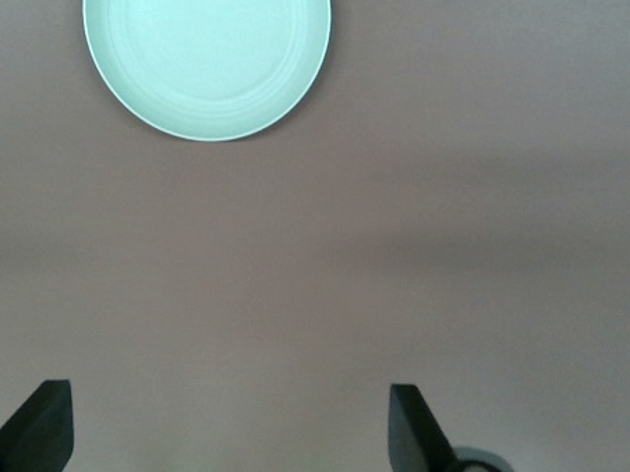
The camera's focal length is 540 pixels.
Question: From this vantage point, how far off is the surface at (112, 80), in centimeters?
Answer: 49cm

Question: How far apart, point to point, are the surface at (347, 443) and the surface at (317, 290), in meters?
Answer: 0.21m

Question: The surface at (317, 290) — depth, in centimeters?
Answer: 60cm

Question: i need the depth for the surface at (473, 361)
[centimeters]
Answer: 64cm

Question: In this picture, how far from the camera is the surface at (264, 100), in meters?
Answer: 0.52m

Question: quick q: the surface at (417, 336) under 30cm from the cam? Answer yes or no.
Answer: No

